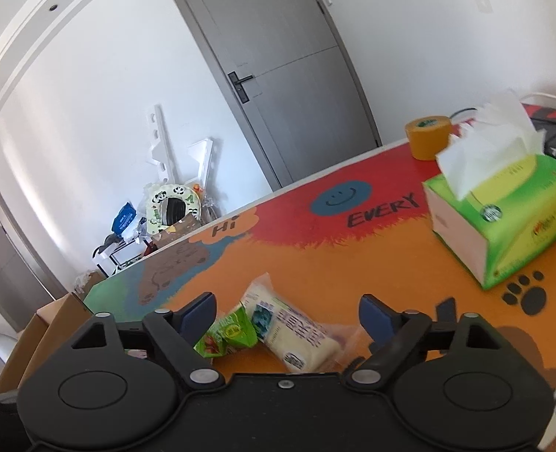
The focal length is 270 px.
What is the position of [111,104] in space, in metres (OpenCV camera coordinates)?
(-1.208, -0.883, 1.585)

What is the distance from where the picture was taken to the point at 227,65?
1.553 metres

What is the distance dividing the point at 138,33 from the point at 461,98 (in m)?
1.942

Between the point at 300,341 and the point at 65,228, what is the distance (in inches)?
107.43

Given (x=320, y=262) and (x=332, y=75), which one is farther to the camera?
(x=332, y=75)

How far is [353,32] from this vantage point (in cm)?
124.4

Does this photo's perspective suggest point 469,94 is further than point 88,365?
Yes

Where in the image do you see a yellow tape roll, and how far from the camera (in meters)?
(428, 135), 0.346 meters

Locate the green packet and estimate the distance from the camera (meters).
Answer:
[228, 334], 0.211 meters

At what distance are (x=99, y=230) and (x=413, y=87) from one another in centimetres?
248.3

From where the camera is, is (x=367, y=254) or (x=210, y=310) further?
(x=367, y=254)

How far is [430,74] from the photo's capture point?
2.645 feet

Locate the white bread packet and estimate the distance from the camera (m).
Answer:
(297, 336), 0.182 m

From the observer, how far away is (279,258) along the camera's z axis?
33.4 centimetres

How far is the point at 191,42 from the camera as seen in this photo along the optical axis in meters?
1.459

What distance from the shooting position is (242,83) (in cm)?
162.1

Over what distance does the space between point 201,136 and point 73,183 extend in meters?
1.229

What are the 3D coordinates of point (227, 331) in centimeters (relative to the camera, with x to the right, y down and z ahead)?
(-4.2, 8.6, 21.3)

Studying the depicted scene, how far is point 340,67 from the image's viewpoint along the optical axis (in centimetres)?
158.9

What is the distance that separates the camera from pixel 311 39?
1496mm

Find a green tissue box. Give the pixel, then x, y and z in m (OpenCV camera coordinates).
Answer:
(499,216), at (0.146, -0.007, 0.139)
